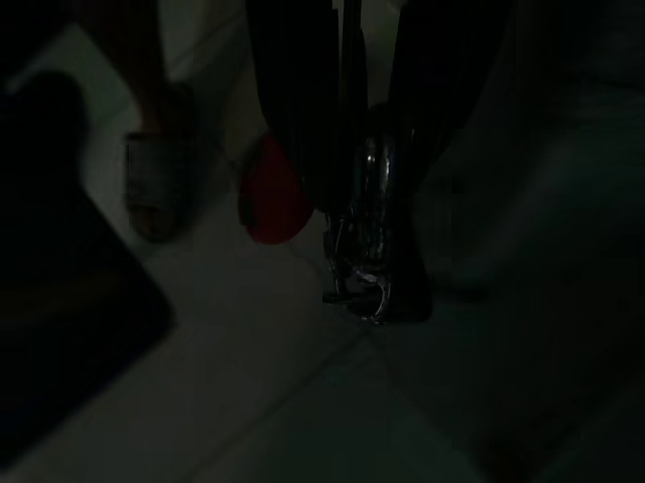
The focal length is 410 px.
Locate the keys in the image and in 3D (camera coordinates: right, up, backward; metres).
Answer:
[366,275], at (0.008, -0.007, -0.074)

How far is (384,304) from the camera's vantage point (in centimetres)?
7.6

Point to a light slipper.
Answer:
(153,185)

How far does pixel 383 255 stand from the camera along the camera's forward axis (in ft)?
0.246

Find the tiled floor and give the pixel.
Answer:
(301, 401)

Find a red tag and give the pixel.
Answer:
(274,196)

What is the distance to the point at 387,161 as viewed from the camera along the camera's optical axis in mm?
66
